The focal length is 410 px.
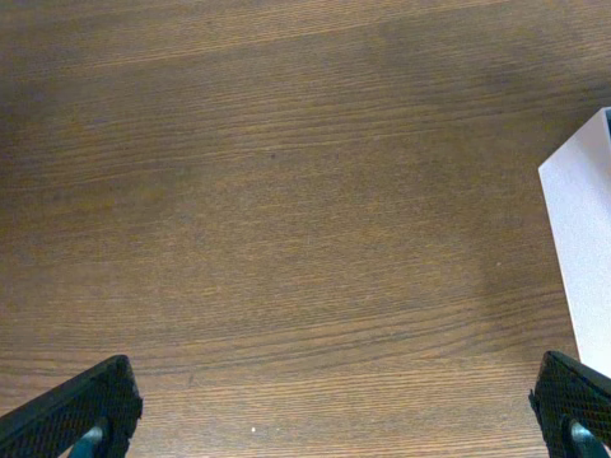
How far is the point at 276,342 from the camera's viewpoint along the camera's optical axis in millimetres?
309

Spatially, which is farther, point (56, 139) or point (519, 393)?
point (56, 139)

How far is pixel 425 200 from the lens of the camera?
0.31 metres

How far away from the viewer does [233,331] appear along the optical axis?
31.8cm

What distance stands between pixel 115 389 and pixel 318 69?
315 mm

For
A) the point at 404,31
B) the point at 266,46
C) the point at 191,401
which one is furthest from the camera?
the point at 266,46

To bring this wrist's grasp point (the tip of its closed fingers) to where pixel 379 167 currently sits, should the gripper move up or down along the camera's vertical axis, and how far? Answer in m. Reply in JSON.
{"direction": "up", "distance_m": 0.082}

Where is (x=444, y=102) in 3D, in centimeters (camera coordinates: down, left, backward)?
(-10.2, -11.2, -32.3)

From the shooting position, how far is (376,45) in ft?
1.13

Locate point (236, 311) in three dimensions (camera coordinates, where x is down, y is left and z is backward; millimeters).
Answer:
(63, 52, -321)

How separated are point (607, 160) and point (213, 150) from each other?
0.28m

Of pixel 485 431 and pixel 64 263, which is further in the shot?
pixel 64 263

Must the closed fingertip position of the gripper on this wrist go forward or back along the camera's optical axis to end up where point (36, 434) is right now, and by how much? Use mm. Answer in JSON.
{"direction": "back", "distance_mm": 26}

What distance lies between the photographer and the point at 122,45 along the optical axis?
39.4 centimetres

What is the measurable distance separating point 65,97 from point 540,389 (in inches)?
17.19

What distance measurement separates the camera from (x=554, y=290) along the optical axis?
27.8 centimetres

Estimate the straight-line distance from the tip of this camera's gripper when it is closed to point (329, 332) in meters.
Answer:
0.21

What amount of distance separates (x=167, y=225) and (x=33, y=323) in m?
0.13

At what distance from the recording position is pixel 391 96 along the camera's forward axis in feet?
1.09

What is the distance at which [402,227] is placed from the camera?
309 millimetres

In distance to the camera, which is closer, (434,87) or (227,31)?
(434,87)

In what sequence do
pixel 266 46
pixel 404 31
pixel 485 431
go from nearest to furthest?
pixel 485 431
pixel 404 31
pixel 266 46

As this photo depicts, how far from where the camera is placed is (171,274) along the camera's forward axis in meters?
0.34

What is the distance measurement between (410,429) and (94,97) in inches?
15.07

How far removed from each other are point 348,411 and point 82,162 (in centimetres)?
30.4

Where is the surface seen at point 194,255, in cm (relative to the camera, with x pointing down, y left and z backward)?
(2.1, 8.7, -33.7)

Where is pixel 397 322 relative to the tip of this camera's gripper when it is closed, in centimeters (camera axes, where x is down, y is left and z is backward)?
(3.4, -6.0, -20.0)
